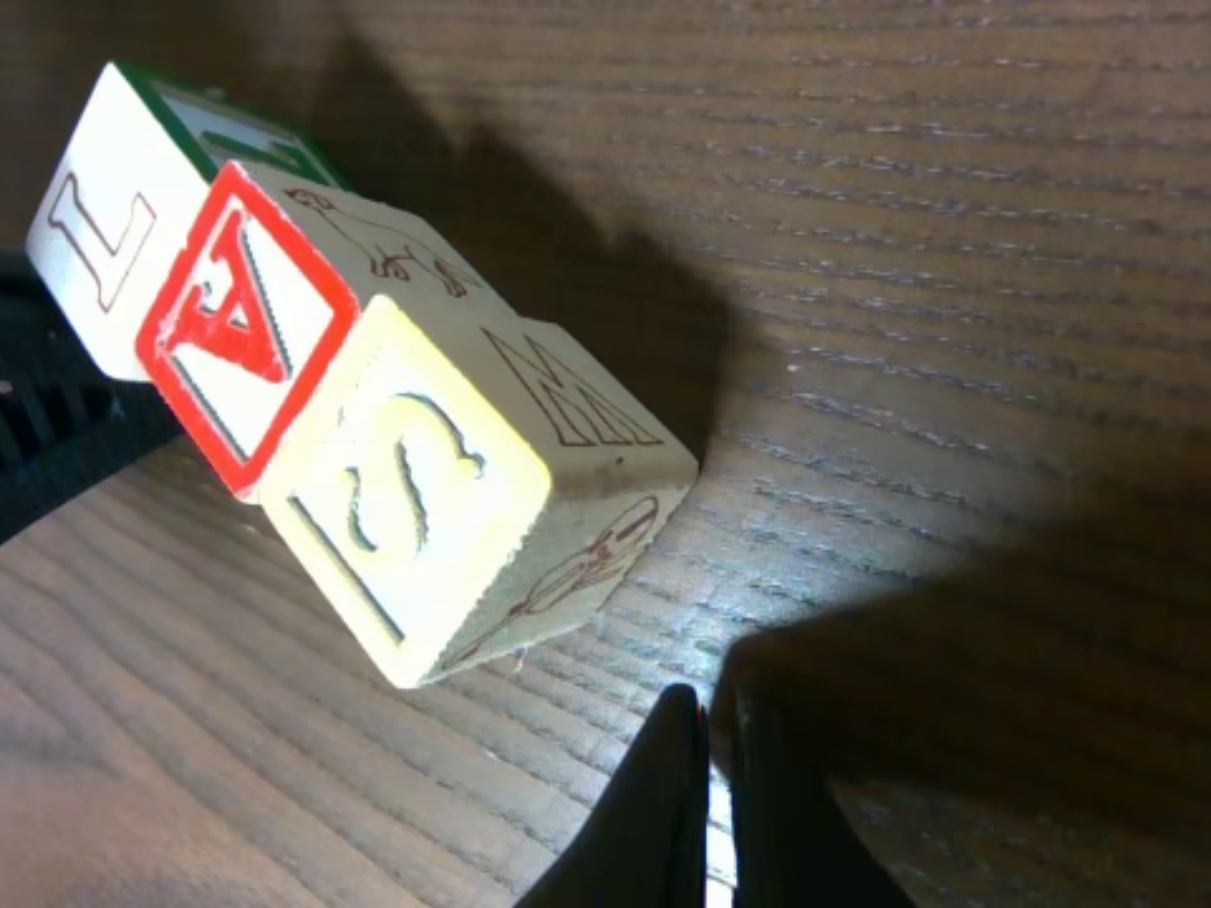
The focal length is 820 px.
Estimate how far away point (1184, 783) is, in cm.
7.8
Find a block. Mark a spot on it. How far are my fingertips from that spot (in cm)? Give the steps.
Where the fingertips would meet: at (702, 751), depth: about 9.5 cm
Block: at (152, 142), depth: about 10.0 cm
Forward = object depth - fingertip depth = 10.0 - 9.5 = 0.5 cm
Right of the fingertips: about -6.8 cm
Down from the fingertips: about -7.3 cm
Distance = sqrt(forward^2 + right^2 + down^2) = sqrt(0.5^2 + (-6.8)^2 + (-7.3)^2) = 10.0 cm
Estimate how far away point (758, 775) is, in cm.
7.0
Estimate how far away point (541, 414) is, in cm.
8.3
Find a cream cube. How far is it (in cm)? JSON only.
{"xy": [478, 480], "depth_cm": 7.8}
